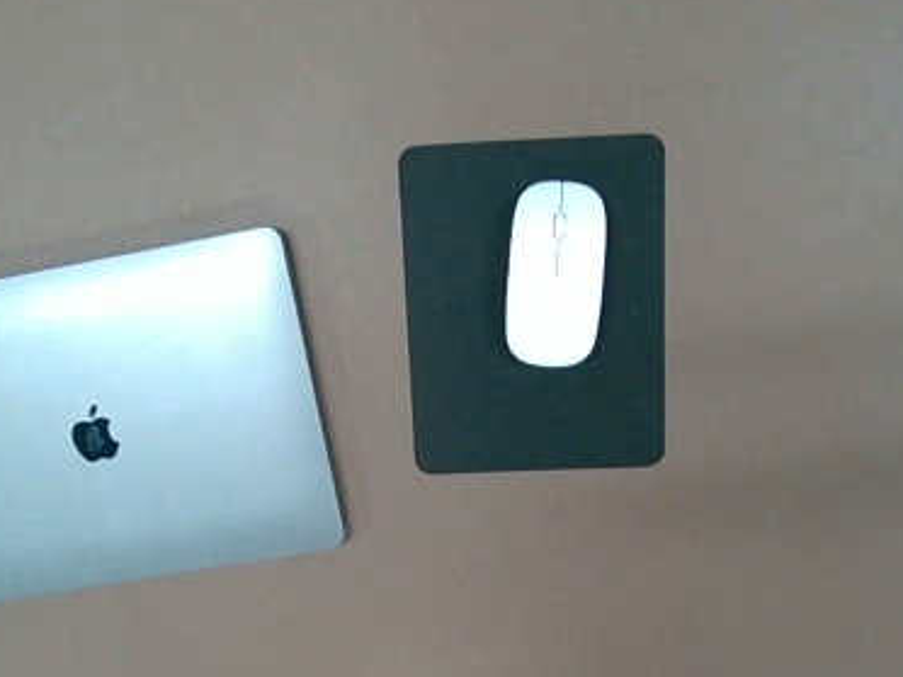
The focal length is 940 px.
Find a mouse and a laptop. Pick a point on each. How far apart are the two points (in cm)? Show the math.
Mouse: at (561, 217), depth ≈ 56.9 cm
Laptop: at (88, 423), depth ≈ 62.3 cm
Difference across the image ≈ 33.1 cm
Depth difference = 62.3 − 56.9 = 5.4 cm
Total distance = √(difference across the image² + depth difference²) = √(33.1² + 5.4²) = 33.5 cm
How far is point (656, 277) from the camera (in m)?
0.60
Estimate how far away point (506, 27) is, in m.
0.57
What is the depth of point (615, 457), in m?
0.62
